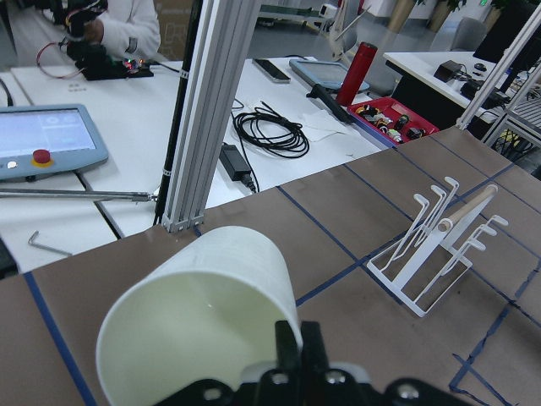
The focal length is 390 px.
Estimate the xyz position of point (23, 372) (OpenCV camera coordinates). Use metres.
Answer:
(-0.282, 0.190, 0.440)

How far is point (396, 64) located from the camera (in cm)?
212.0

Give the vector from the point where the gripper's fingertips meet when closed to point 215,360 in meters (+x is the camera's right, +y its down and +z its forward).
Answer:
(-0.042, 0.024, 0.044)

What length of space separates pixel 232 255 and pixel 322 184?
2.448 ft

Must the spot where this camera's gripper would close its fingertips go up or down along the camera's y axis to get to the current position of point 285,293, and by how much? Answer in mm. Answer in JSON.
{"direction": "up", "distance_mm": 20}

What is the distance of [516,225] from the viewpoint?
1.038m

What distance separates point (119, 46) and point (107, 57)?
25.8 centimetres

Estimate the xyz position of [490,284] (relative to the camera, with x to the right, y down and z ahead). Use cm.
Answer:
(45.5, 16.7, 81.7)

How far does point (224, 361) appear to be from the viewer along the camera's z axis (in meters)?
0.205

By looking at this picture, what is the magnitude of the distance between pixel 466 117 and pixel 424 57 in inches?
43.87

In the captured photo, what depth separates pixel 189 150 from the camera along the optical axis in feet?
1.781

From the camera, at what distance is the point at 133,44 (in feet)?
4.458

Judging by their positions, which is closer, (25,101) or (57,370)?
(57,370)

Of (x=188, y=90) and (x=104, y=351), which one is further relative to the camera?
(x=188, y=90)

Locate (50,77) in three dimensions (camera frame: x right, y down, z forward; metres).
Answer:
(-0.577, -0.330, 1.015)

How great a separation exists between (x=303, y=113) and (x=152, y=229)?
2.651 feet

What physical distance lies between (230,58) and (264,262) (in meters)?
0.375

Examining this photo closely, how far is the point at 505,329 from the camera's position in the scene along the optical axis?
731 millimetres

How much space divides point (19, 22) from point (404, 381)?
53.01 inches

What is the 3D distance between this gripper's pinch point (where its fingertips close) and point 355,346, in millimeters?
483

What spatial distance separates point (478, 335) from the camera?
0.697m

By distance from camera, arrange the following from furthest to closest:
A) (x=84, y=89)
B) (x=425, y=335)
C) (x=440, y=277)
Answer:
(x=84, y=89) > (x=440, y=277) > (x=425, y=335)

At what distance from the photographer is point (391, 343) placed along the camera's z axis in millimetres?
627

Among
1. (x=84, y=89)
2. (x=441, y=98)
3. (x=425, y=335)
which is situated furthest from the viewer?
(x=441, y=98)

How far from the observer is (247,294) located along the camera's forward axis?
218 millimetres

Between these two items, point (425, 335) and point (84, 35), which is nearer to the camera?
point (425, 335)

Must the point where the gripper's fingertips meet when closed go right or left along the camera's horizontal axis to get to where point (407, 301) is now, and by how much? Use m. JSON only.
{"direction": "right", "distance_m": 0.229}
